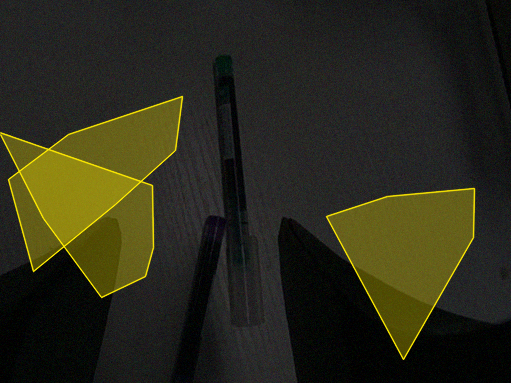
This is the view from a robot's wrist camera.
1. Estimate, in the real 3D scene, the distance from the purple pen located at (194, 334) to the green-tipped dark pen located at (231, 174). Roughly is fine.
Measured point to point, the purple pen located at (194, 334) and the green-tipped dark pen located at (231, 174) are 8 cm apart.
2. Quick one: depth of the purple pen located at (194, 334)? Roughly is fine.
Looking through the camera, the purple pen located at (194, 334) is about 21 cm away.
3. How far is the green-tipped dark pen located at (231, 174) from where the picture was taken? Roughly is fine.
The image puts the green-tipped dark pen located at (231, 174) at a depth of 23 cm.
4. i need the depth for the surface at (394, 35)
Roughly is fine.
The depth of the surface at (394, 35) is 28 cm.
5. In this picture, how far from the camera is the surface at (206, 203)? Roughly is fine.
The distance from the camera to the surface at (206, 203) is 23 cm.
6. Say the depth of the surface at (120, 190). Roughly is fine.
Relative to the camera, the surface at (120, 190) sits at a depth of 22 cm.
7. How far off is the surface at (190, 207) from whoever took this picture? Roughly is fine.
The camera is separated from the surface at (190, 207) by 23 cm.
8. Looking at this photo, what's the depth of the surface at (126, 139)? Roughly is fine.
The surface at (126, 139) is at a depth of 23 cm.
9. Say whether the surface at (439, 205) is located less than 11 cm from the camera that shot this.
No.
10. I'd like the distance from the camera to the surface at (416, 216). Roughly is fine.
The image puts the surface at (416, 216) at a depth of 26 cm.
